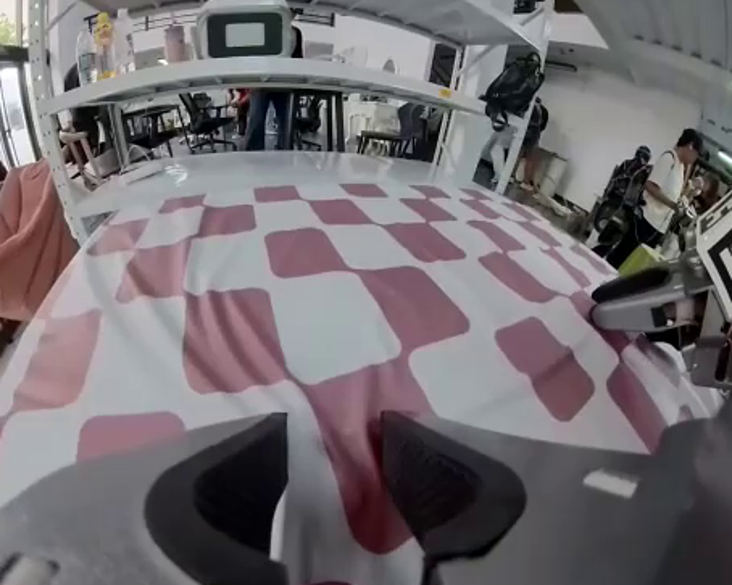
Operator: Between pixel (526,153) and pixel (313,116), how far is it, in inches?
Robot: Straight line: 159.9 in.
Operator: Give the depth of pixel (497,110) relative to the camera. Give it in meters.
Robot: Pixel (497,110) sits about 0.907 m away.
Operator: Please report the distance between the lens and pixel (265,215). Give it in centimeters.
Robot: Around 22.0 cm.
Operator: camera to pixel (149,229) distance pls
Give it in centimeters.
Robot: It's roughly 21.4 cm from the lens.
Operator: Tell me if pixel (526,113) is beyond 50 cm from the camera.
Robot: Yes
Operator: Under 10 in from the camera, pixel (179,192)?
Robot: No
